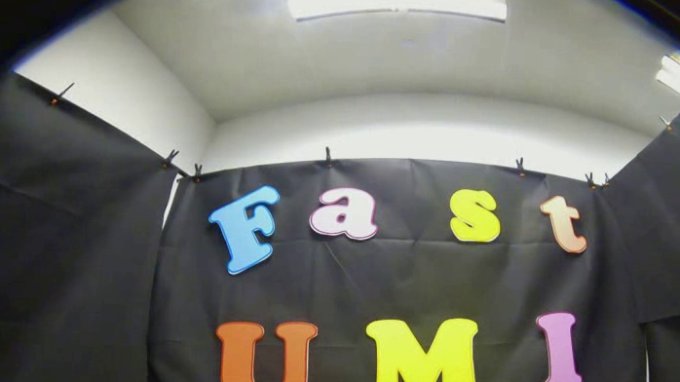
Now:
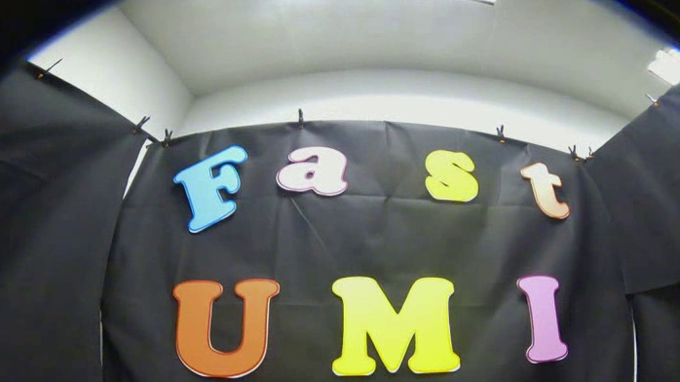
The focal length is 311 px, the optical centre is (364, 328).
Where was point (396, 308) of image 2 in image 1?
[424, 348]
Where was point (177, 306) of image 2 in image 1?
[221, 346]
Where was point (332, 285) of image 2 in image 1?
[366, 327]
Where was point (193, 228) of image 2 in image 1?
[232, 270]
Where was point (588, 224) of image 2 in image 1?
[605, 254]
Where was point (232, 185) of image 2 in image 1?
[267, 227]
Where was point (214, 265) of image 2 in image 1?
[254, 307]
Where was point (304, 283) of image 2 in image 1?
[340, 325]
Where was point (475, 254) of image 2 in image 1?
[498, 294]
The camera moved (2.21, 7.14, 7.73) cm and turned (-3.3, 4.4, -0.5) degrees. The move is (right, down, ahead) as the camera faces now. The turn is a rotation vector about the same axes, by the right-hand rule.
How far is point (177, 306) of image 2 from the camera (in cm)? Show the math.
Same point in image 1: (221, 346)
Lens distortion: too large to triangulate
Depth by eye ≈ 72.7 cm
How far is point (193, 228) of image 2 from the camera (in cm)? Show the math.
Same point in image 1: (232, 270)
Lens distortion: too large to triangulate
Depth by eye ≈ 76.1 cm
